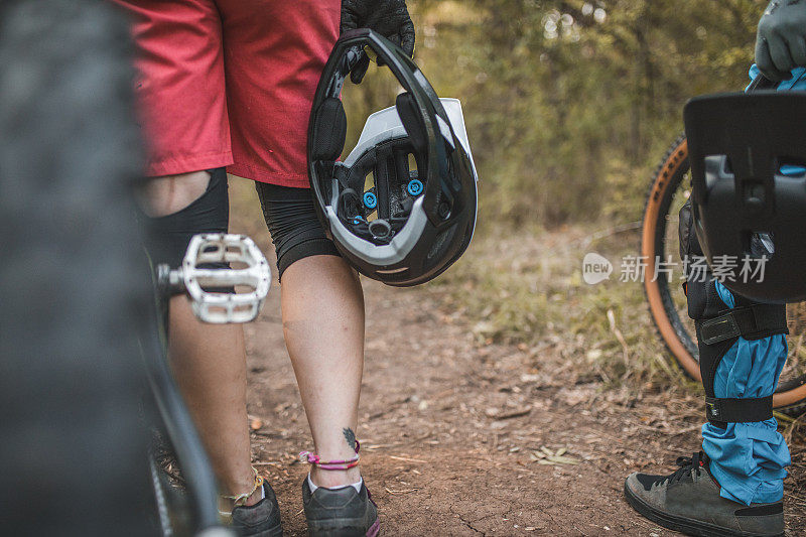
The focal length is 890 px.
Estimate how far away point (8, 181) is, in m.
0.777
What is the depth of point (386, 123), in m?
1.282
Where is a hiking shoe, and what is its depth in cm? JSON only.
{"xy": [700, 504], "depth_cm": 137.6}
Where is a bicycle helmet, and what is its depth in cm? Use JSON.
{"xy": [392, 172], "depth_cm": 129.2}
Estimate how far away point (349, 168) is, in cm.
127.8
